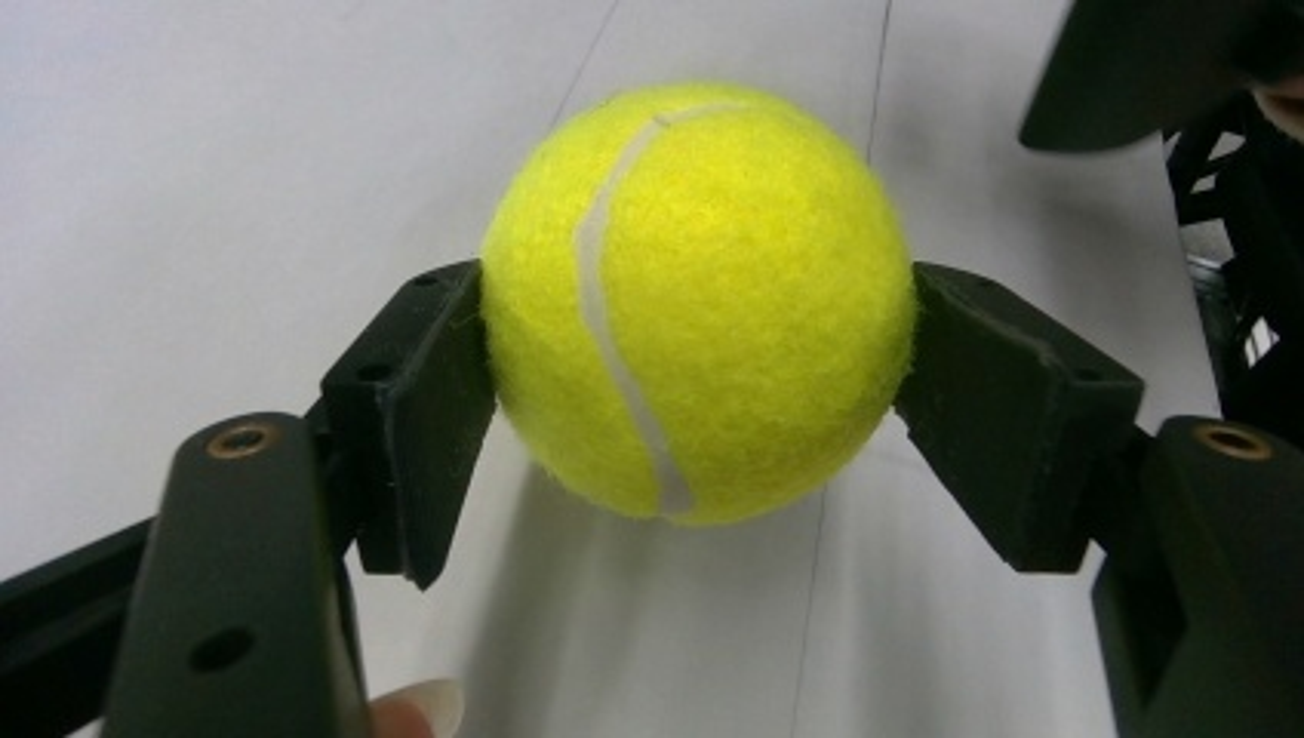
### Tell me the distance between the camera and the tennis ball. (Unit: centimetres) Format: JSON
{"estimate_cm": 6.9}

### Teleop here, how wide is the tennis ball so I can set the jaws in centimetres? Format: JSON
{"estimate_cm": 5.3}

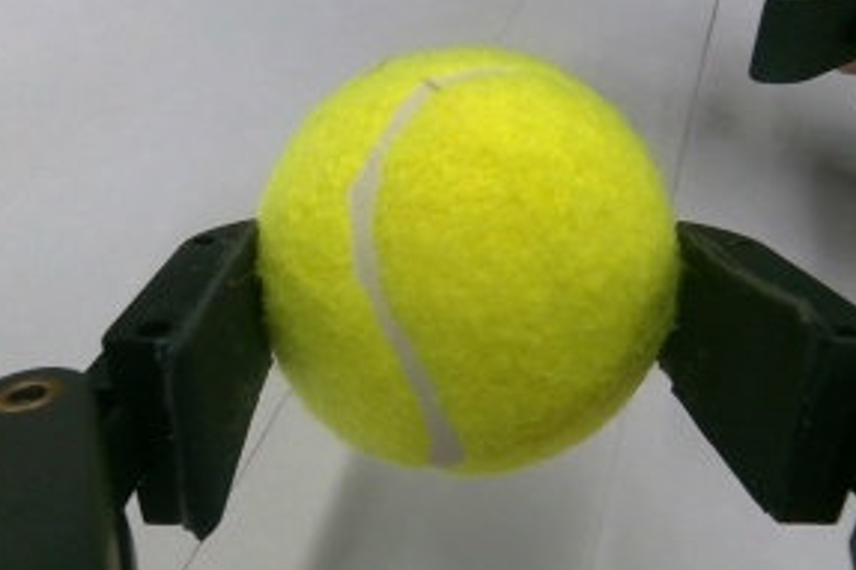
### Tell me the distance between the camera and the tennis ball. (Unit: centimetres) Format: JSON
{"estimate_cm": 6.9}

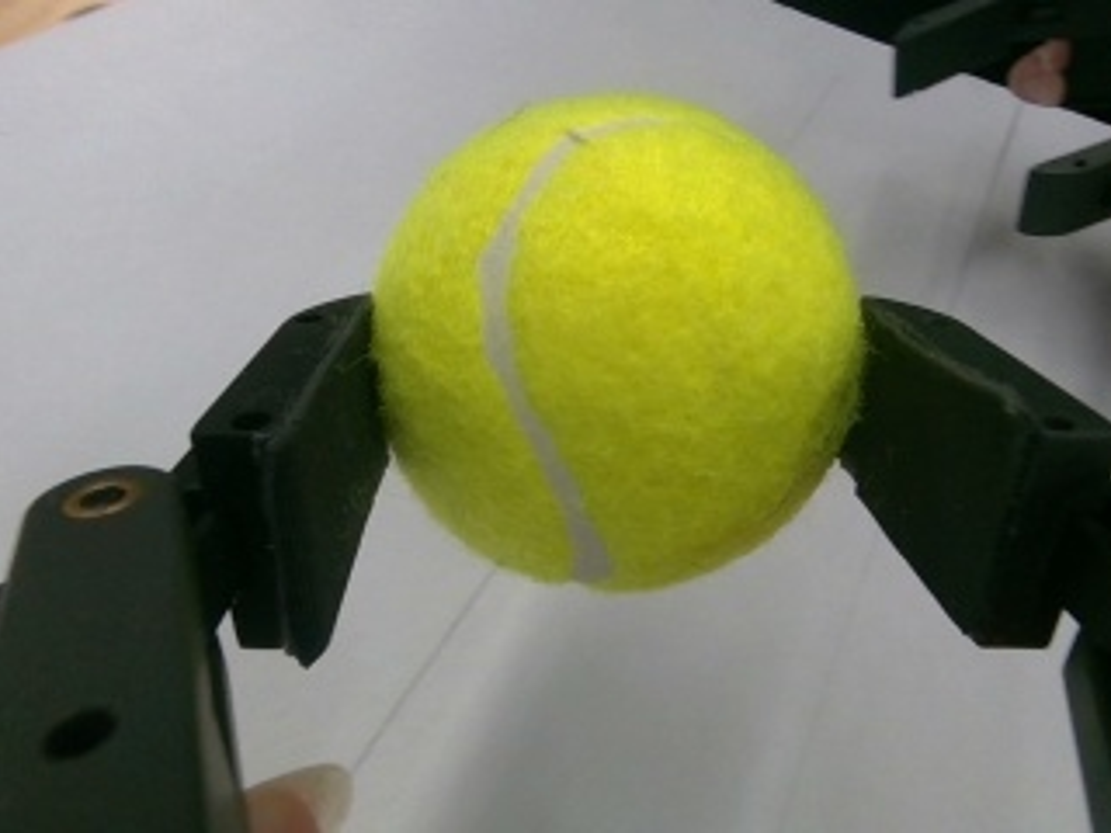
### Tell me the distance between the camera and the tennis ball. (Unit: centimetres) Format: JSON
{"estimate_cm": 6.9}

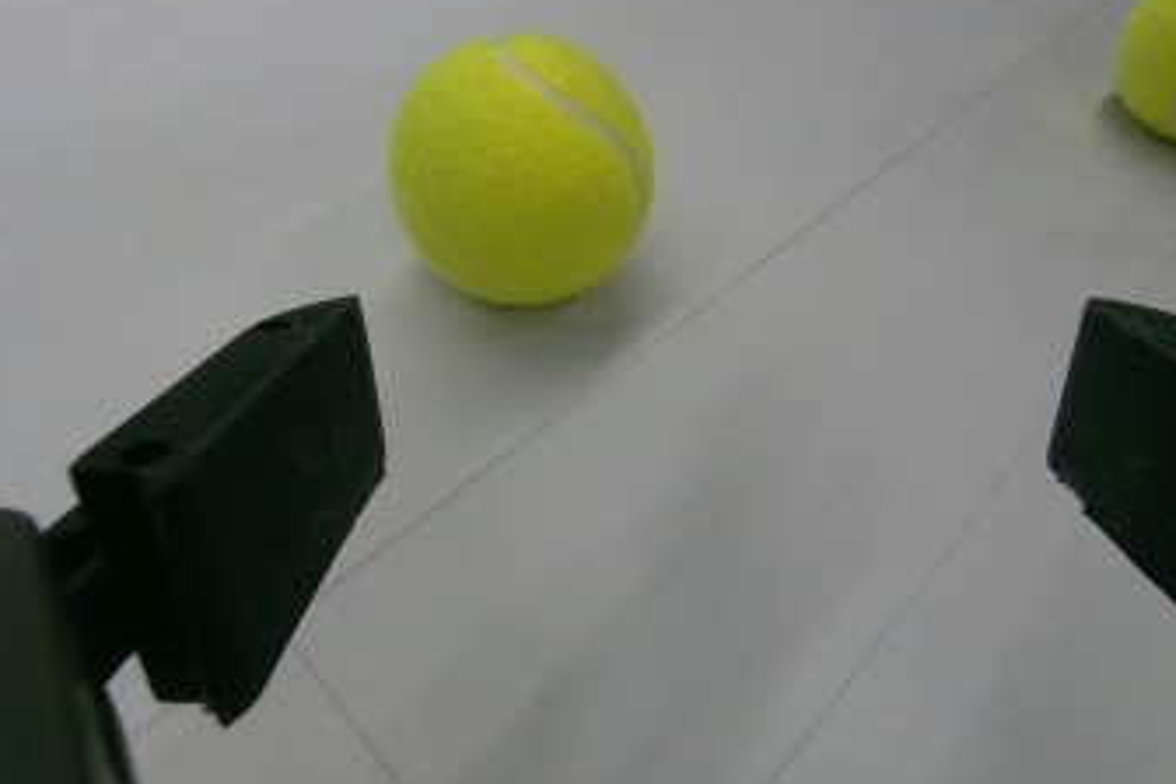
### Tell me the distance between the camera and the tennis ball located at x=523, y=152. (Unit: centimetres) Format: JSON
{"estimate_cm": 16.7}

